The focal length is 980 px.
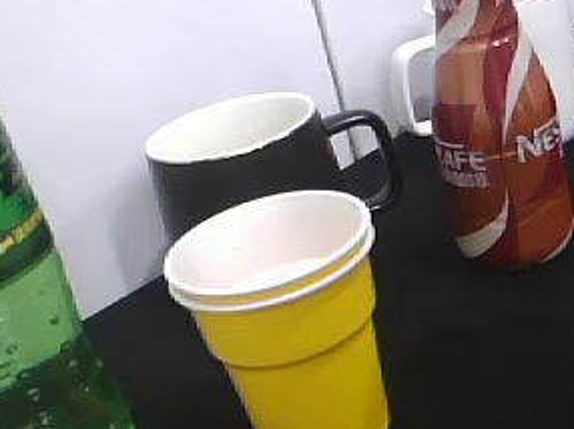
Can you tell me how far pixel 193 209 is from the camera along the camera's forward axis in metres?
0.44

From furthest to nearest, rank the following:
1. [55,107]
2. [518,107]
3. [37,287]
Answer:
[55,107], [518,107], [37,287]

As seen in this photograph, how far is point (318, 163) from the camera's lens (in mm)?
448

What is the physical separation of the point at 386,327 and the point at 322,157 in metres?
0.09

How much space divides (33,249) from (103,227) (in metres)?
0.18

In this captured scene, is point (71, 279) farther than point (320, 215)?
Yes

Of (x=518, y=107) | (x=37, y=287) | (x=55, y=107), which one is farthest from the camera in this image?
(x=55, y=107)

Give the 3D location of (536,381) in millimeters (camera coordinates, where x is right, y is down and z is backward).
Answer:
(91, 61, -352)

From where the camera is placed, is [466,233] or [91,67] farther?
[91,67]

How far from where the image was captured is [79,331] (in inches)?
14.10

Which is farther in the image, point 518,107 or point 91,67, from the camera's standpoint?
point 91,67

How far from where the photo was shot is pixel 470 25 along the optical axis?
41.0 centimetres

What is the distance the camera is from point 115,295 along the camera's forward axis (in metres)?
0.52

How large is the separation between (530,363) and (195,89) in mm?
255

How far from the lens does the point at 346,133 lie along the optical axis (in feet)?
1.96

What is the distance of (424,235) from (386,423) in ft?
0.51

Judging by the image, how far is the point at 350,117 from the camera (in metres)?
0.49

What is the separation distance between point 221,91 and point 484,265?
0.19 m

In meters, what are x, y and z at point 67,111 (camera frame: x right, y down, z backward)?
(-0.103, -0.049, -0.494)

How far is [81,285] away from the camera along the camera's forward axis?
508mm

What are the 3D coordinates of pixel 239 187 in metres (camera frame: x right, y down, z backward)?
(-0.020, -0.011, -0.431)

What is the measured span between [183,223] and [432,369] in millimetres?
135

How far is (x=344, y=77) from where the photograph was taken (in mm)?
603
